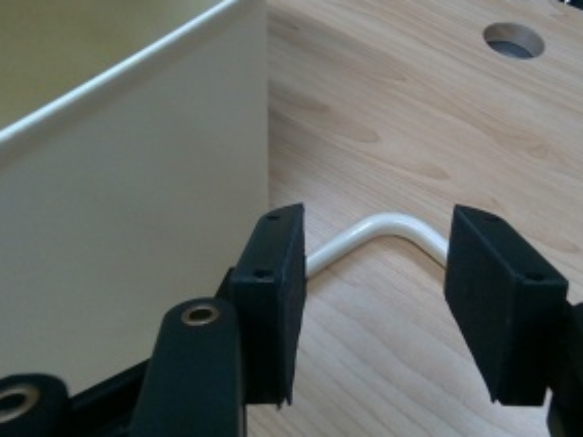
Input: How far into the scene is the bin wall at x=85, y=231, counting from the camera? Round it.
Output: Around 13 cm.
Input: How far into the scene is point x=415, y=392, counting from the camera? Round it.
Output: Around 20 cm.
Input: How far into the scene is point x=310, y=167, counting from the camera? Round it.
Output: Around 27 cm.
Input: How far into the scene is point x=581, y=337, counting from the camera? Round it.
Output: Around 6 cm.
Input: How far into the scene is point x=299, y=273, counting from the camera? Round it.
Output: Around 9 cm.
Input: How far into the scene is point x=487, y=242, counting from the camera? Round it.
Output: Around 8 cm.
